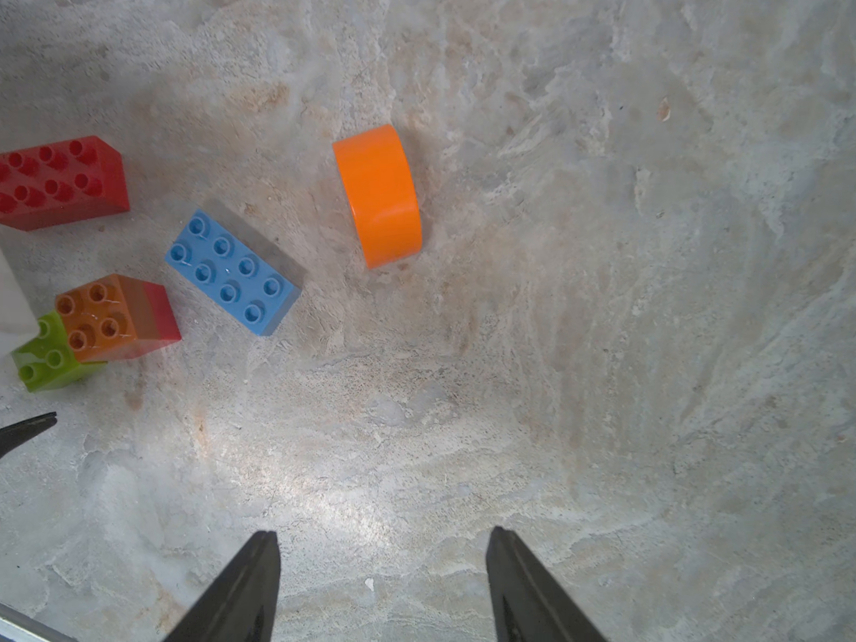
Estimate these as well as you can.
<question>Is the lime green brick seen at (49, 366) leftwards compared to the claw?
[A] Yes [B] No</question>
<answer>[A] Yes</answer>
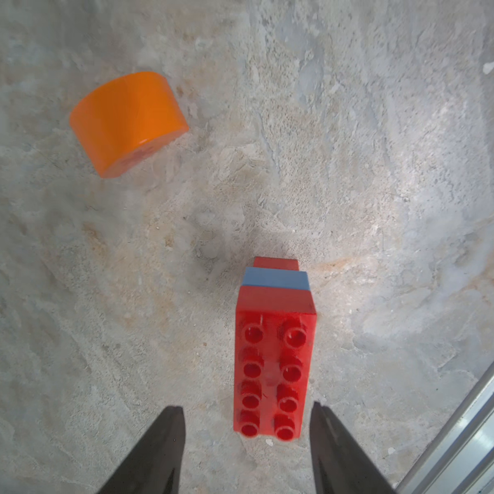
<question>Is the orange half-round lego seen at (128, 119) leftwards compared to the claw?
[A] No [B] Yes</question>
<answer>[B] Yes</answer>
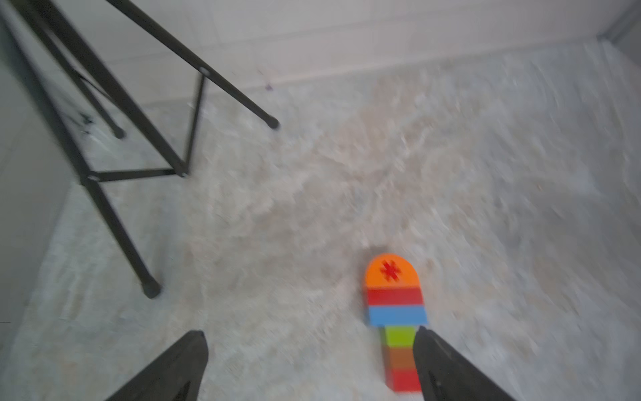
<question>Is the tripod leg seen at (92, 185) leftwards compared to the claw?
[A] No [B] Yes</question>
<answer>[B] Yes</answer>
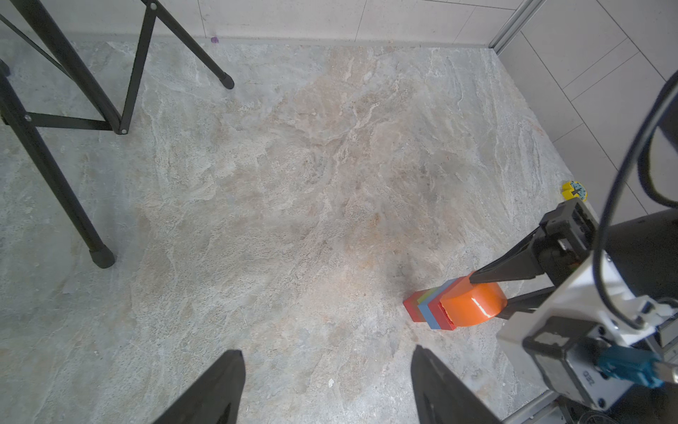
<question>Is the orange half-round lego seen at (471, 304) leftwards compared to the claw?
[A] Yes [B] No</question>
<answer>[B] No</answer>
